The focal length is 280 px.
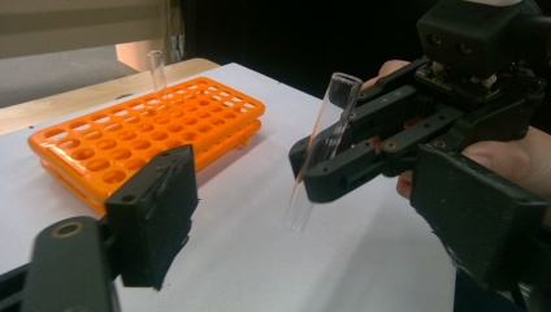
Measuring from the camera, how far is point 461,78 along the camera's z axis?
0.510 feet

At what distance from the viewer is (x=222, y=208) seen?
301 millimetres

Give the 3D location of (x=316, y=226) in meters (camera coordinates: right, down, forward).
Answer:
(0.044, 0.076, 0.302)

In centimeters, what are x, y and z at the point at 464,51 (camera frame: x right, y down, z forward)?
(9.5, -5.2, 14.0)

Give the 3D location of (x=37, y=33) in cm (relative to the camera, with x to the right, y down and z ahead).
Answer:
(-104.6, -54.0, 123.1)

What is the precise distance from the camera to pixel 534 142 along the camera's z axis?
0.549 ft

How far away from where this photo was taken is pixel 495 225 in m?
0.063

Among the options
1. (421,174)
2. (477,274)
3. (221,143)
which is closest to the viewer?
(477,274)

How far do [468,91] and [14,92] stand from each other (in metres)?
2.106

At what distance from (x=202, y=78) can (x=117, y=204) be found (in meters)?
0.392

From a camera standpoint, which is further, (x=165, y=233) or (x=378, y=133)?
(x=378, y=133)

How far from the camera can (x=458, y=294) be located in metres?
0.263

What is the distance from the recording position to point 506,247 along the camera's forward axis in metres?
0.062

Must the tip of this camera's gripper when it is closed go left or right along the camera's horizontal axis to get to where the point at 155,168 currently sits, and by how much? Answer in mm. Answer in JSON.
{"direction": "left", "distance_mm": 46}

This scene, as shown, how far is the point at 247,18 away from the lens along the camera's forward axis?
1.306m

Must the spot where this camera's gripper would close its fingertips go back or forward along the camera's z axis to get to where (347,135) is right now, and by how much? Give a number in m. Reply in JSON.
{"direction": "forward", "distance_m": 0.057}

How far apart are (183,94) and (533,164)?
0.364m

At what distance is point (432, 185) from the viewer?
0.276ft

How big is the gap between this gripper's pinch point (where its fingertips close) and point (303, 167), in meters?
0.042

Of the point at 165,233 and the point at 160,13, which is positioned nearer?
the point at 165,233

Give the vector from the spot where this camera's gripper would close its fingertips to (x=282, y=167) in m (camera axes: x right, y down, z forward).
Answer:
(0.000, 0.013, 0.262)

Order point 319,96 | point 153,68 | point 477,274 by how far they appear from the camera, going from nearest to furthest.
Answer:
point 477,274, point 153,68, point 319,96

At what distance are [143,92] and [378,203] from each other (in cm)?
39.3

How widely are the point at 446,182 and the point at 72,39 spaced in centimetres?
173.0

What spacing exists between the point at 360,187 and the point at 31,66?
2294mm

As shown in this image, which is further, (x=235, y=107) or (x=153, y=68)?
(x=235, y=107)

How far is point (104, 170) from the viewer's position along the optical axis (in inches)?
9.74
